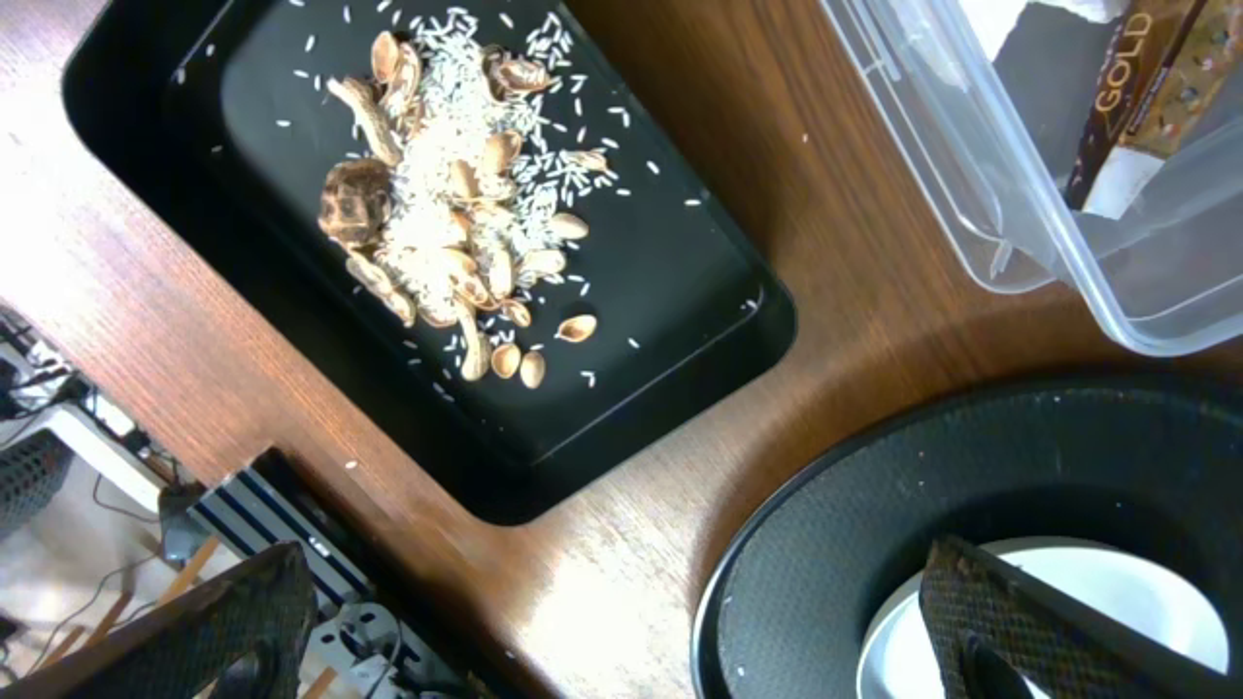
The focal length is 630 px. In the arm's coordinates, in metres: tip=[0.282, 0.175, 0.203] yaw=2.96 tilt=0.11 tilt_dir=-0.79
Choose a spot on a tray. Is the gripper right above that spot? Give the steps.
Tray: at (175, 107)
Spot straight below the gripper: (664, 250)
Offset right in the image ≈ -0.224 m
Offset up in the image ≈ 0.059 m
Image right, in the arm's axes = (cos(yaw), sin(yaw)) = (cos(2.96), sin(2.96)) = (-0.984, 0.181)
Image up, in the arm's axes = (-sin(yaw), cos(yaw)) = (-0.181, -0.984)
Move = offset right × image right + offset up × image up = -0.224 × (-0.984, 0.181) + 0.059 × (-0.181, -0.984) = (0.210, -0.099) m
New position = tip + move = (0.282, 0.175) + (0.210, -0.099) = (0.492, 0.076) m
Distance to move = √(0.210² + (-0.099)²) = 0.232 m
Lined up (within 0.02 m)? 0.232 ≥ 0.02, so no
